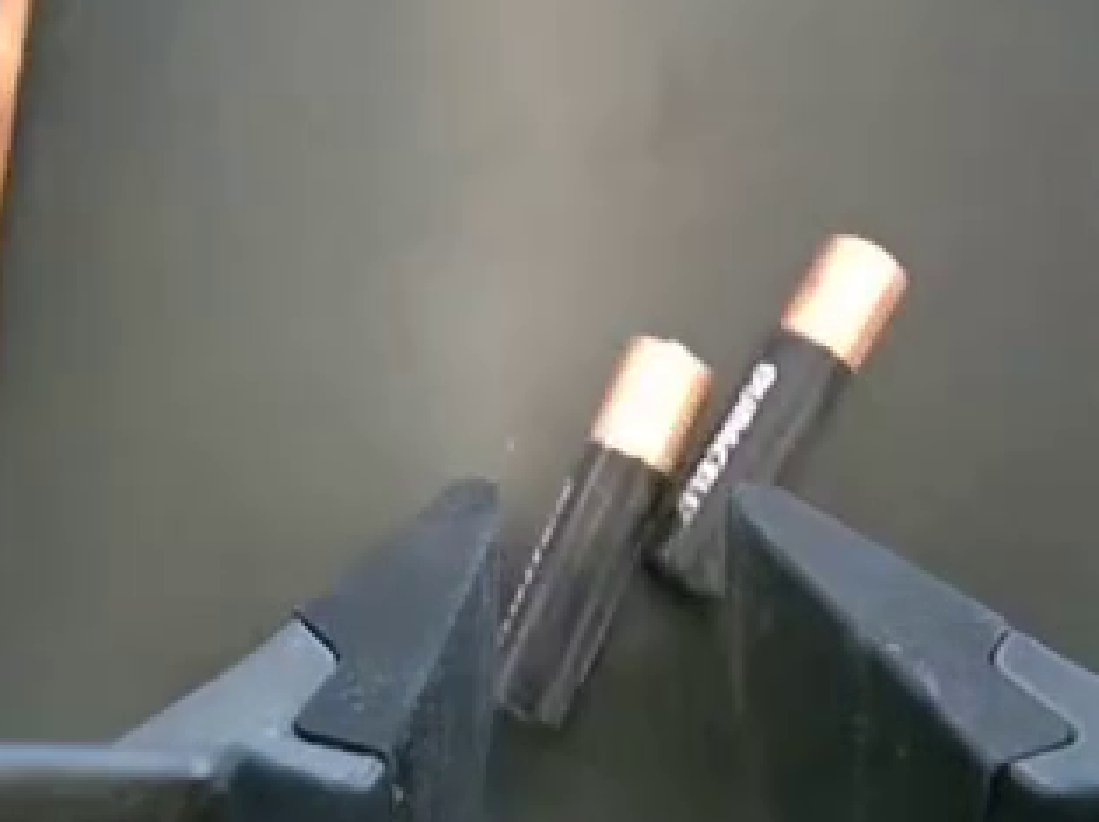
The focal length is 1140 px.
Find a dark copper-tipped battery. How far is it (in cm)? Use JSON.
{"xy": [575, 582], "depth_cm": 13.1}
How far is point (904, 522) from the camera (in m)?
0.136
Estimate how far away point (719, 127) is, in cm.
15.0
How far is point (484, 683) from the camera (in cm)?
9.0
